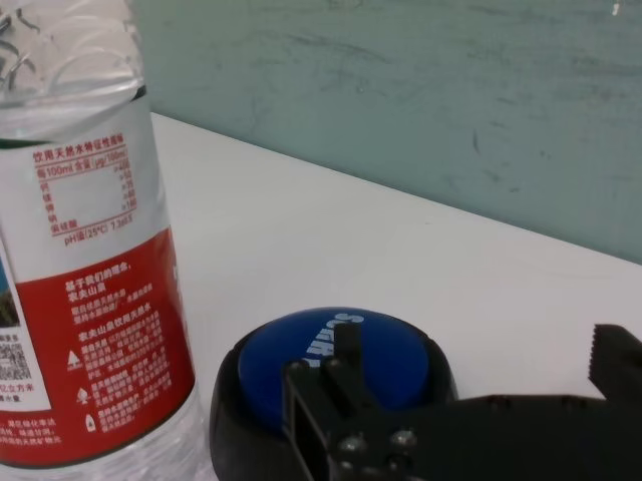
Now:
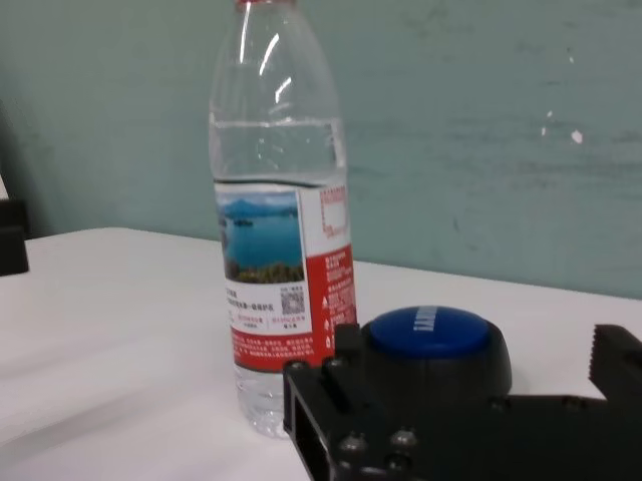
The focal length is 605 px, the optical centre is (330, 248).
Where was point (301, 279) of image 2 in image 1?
[13, 322]
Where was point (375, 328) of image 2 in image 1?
[245, 355]
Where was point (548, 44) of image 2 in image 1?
out of view
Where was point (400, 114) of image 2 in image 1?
out of view
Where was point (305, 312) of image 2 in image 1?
[32, 377]
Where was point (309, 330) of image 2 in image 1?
[45, 406]
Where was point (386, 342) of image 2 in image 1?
[246, 392]
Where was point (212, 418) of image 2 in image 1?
out of view
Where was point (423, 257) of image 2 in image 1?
[432, 183]
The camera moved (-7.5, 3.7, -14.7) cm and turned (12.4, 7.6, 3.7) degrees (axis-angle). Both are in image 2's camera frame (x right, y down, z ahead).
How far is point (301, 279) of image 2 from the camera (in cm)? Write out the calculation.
Same point in image 1: (13, 322)
Lens distortion: small
Without the rotation = (13, 322) rotated by (-12.4, -7.6, -3.7) degrees = (-110, 501)
Disparity in x = -110 - 301 = -411 px
Pixels from centre = -110 - 330 = -440 px
Depth = (focal length · move right - pixels from centre · move ahead) / disparity = (605 · (-7.5) - (-440) · (-14.7)) / (-411) = (-4537.5 - 6468) / (-411) = -11005.5 / (-411) = 26.8 cm
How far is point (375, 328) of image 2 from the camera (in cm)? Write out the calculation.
Same point in image 1: (245, 355)
Lens distortion: small
Without the rotation = (245, 355) rotated by (-12.4, -7.6, -3.7) degrees = (164, 512)
Disparity in x = 164 - 375 = -211 px
Pixels from centre = 164 - 330 = -166 px
Depth = (focal length · move right - pixels from centre · move ahead) / disparity = (605 · (-7.5) - (-166) · (-14.7)) / (-211) = (-4537.5 - 2440.2) / (-211) = -6977.7 / (-211) = 33.1 cm
